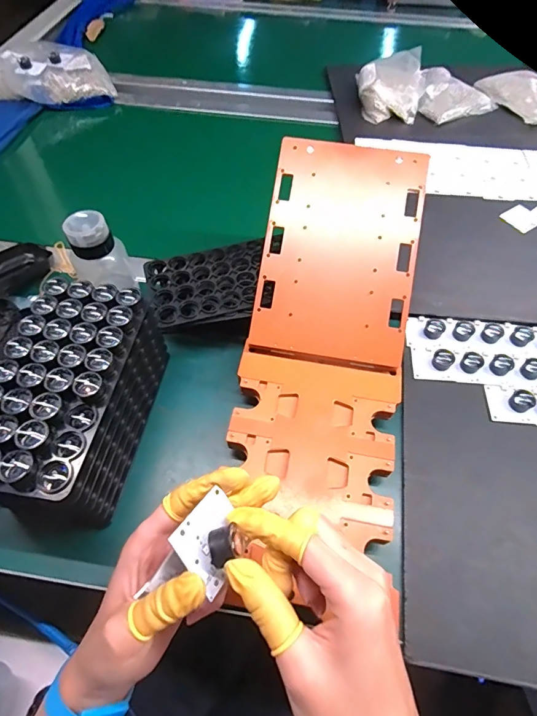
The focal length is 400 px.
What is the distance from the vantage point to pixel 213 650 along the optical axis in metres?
0.511

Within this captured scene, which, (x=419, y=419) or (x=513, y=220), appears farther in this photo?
(x=513, y=220)

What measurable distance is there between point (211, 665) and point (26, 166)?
0.959 m

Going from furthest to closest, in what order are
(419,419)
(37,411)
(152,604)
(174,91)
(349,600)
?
(174,91) → (419,419) → (37,411) → (152,604) → (349,600)

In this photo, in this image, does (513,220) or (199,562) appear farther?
(513,220)

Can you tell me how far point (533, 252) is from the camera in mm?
553

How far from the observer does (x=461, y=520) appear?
37.6 cm

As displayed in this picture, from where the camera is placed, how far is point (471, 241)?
56.7cm

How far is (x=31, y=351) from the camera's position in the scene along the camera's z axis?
1.088ft

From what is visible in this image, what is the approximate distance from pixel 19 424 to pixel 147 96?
30.19 inches

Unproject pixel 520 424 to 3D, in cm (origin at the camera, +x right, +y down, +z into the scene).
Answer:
(26.6, 7.0, 42.1)

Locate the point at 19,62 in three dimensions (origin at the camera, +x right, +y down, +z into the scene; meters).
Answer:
(-0.474, -0.562, 0.760)

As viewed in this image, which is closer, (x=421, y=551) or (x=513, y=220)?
(x=421, y=551)

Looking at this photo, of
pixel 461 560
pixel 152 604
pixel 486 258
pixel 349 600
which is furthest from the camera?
pixel 486 258

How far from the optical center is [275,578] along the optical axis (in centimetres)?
22.7

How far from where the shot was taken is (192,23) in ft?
3.552

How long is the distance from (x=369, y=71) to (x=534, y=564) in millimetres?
814

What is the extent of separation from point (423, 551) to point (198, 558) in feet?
0.766

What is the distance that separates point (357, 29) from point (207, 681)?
57.32 inches

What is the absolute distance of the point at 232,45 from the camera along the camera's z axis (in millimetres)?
1115

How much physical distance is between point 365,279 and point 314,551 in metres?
0.291

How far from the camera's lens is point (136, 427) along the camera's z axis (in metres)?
0.395

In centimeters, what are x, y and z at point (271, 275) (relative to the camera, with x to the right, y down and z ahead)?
(0.4, -8.9, 42.8)
